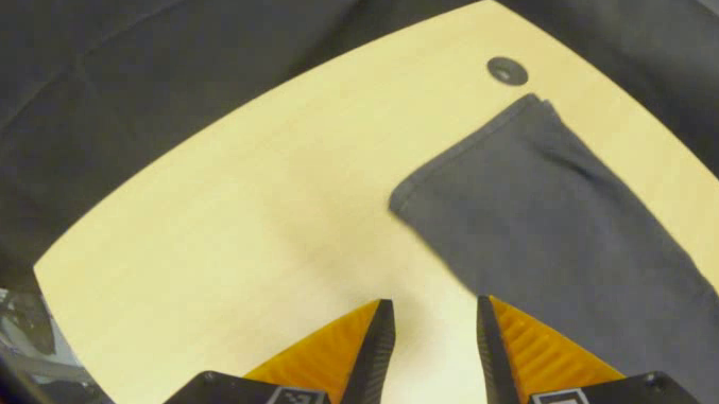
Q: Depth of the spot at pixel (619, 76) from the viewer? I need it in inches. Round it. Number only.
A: 19
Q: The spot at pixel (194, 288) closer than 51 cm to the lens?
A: yes
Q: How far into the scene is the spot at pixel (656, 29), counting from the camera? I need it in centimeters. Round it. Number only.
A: 35
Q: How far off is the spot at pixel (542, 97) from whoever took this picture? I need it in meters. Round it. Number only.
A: 0.35
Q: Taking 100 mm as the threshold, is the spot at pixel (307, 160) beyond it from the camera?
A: yes
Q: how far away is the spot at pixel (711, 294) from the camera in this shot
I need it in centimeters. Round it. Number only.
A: 22
